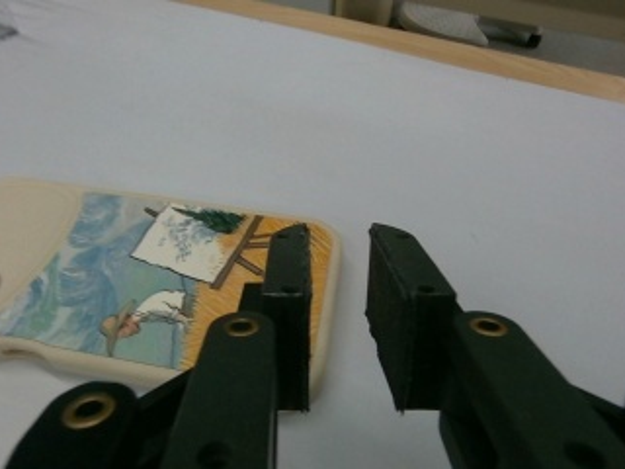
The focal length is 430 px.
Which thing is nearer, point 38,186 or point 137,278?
point 137,278

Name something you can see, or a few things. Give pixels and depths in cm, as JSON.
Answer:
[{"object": "case", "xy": [83, 264], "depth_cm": 15.8}]

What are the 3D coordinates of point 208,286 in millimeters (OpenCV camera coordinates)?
(-38, 19, 154)

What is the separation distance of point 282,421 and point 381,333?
0.06 meters

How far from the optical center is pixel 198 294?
151 mm

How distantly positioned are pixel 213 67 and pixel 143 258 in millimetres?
189

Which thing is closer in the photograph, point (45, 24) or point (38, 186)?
point (38, 186)

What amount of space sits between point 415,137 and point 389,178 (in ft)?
0.14

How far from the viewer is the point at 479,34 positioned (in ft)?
5.39

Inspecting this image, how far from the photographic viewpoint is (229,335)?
7.0cm

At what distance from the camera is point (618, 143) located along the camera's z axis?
24.6 cm

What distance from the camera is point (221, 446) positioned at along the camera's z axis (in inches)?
1.94

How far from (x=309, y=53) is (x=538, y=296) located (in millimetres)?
236

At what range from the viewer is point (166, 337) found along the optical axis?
14.0cm

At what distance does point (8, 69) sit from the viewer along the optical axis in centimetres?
28.8

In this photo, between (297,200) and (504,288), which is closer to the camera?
(504,288)

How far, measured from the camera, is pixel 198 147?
0.23 metres

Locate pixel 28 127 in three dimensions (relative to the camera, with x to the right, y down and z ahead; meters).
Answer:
(-0.165, -0.062, 0.241)
